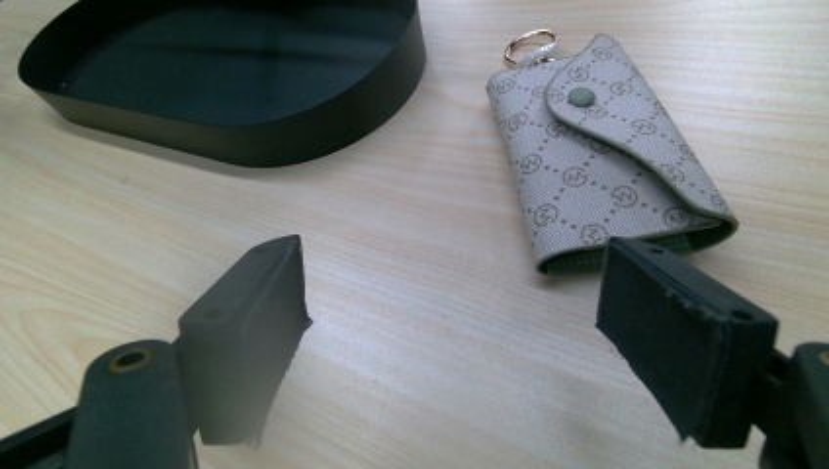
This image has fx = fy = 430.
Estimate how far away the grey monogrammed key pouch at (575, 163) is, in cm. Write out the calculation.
Real size: about 6.0 cm
Opposite edges: (516, 180), (680, 134)
Apparent size = sqrt((680 - 516)^2 + (180 - 134)^2) = 170 px
Distance = focal length * real size / apparent size = 430 * 6.0 / 170 = 15.2 cm
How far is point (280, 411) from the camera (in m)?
0.149
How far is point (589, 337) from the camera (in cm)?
14.3
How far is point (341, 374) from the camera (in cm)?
15.2
